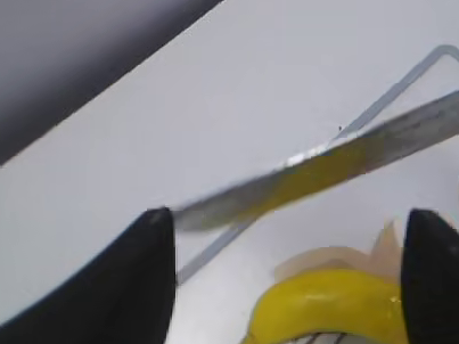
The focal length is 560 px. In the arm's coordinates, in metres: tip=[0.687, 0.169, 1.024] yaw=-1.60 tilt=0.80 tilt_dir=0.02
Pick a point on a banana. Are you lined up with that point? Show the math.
Banana: at (333, 312)
Spot straight below the gripper: (302, 327)
Error right in the picture ≈ 0.018 m
Error up in the picture ≈ 0.008 m
Picture right, in the arm's axes = (cos(yaw), sin(yaw)) = (cos(-1.60), sin(-1.60)) = (-0.029, -1.000)
Picture up, in the arm's axes = (-sin(yaw), cos(yaw)) = (1.000, -0.029)
Move = error right · picture right + error up · picture up = 0.018 · (-0.029, -1.000) + 0.008 · (1.000, -0.029) = (0.007, -0.018) m
Target = tip + move = (0.687, 0.169) + (0.007, -0.018) = (0.694, 0.151) m
Distance to move = √(0.007² + (-0.018)²) = 0.019 m
Lined up (within 0.02 m)? 0.019 < 0.02, so yes
